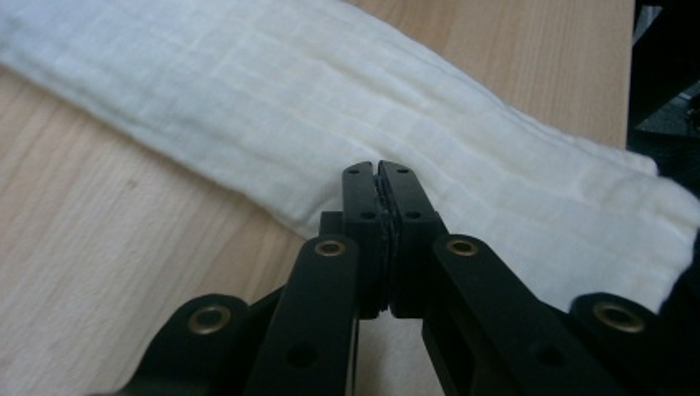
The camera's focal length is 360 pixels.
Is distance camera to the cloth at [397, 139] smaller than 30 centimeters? Yes.
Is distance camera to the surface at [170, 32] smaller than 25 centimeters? Yes.
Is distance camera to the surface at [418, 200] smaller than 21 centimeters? Yes.
